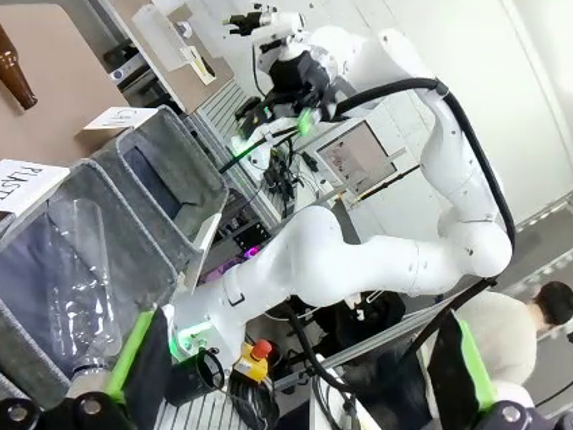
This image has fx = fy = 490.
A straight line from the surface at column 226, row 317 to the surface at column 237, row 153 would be 108.9 cm long.
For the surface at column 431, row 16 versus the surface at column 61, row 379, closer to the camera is the surface at column 61, row 379.
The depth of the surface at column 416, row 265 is 92.8 cm.
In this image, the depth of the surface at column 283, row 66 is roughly 70.9 cm.
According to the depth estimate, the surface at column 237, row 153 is 198.1 cm from the camera.
